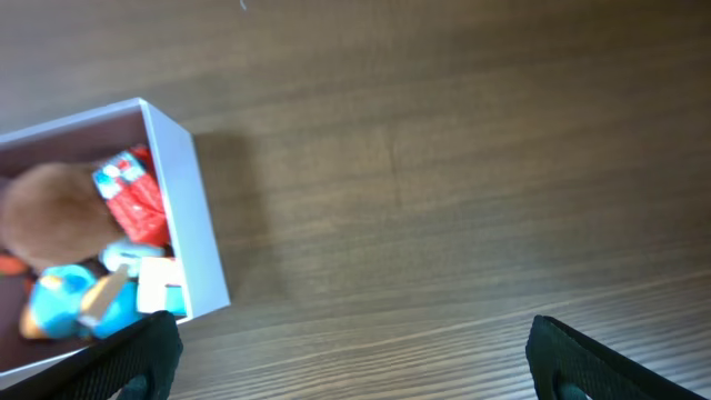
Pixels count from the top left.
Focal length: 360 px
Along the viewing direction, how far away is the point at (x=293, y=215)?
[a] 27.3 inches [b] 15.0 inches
b
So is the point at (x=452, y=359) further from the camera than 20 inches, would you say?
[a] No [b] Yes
a
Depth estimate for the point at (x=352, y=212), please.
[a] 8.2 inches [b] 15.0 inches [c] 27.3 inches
b
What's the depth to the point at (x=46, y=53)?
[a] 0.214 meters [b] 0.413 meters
b
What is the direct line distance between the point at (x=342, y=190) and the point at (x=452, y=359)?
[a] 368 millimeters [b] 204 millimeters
b
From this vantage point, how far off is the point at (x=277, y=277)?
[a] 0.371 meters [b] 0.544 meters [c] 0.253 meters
a
